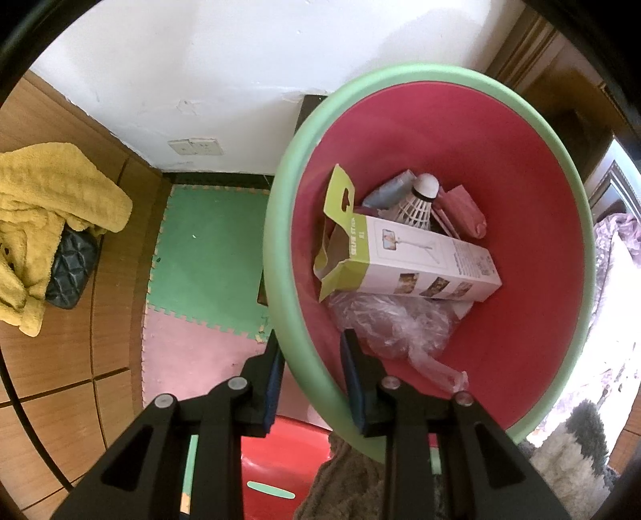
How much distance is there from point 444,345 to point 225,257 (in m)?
0.806

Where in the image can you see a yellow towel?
(44, 200)

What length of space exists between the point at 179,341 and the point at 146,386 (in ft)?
1.120

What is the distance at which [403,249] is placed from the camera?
18.7 cm

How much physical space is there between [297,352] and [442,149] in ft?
0.655

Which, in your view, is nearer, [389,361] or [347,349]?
[347,349]

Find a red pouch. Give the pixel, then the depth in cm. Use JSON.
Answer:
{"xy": [461, 212], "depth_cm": 21.0}

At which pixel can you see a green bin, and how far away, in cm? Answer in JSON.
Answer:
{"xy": [281, 192], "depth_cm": 9.7}

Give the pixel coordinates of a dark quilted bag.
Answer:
(72, 272)

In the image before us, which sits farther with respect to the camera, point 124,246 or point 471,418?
point 124,246

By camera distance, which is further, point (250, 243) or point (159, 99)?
point (250, 243)

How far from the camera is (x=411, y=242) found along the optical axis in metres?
0.192

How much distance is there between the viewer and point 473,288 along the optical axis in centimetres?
20.1

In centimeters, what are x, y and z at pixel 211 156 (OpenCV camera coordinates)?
(-30.9, -36.5, 66.2)

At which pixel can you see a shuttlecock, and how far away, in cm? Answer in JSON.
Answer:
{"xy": [419, 202], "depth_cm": 20.5}

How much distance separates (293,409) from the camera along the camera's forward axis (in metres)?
0.789

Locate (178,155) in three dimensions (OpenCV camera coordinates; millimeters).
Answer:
(-432, -386, 655)

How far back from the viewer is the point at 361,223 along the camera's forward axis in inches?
7.34

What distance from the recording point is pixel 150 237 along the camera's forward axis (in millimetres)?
826

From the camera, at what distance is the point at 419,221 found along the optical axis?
212 millimetres

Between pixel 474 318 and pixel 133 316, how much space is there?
1046 millimetres

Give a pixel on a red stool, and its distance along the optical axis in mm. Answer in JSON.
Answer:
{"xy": [281, 452], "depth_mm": 580}

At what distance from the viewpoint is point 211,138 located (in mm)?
559
